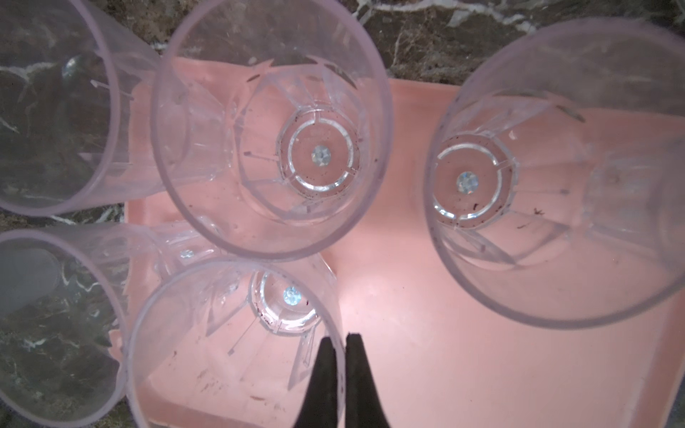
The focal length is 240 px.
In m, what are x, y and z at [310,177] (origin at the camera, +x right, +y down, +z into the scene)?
(-0.022, -0.022, 0.167)

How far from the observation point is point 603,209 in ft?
0.313

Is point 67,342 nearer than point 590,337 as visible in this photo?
No

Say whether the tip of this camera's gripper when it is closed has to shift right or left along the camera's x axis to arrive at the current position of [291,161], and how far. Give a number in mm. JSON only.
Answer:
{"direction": "left", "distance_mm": 34}

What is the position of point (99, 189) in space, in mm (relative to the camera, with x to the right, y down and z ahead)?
(-95, -8, 94)

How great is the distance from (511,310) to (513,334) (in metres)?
0.121

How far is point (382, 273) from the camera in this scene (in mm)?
172

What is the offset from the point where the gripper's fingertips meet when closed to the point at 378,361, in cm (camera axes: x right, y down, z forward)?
(2.8, 5.5, 8.6)

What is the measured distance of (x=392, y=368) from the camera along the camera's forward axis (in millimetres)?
179

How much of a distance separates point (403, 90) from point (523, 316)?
13.0 cm

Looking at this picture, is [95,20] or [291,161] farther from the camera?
[291,161]

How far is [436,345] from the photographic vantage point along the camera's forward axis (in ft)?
0.568

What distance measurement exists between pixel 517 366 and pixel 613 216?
12.7cm

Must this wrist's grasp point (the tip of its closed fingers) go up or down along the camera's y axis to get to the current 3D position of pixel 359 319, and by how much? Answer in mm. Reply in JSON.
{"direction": "down", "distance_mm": 24}

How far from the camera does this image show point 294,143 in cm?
16.4

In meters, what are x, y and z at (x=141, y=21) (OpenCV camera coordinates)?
(-0.146, -0.130, 0.175)

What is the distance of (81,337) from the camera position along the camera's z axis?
217 mm

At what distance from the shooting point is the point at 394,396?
0.182 metres

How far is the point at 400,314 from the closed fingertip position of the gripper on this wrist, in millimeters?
92

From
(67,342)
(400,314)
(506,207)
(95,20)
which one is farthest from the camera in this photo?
(67,342)

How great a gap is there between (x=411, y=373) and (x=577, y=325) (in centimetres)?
13.2

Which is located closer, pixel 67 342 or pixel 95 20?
pixel 95 20

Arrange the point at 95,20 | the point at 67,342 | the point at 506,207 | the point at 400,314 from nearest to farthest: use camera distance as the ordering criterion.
the point at 95,20, the point at 506,207, the point at 400,314, the point at 67,342

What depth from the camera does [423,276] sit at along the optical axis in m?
0.168

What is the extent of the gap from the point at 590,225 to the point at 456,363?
0.407ft

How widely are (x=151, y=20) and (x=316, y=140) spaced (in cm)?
14.8

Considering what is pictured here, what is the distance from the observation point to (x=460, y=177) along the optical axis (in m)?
0.154
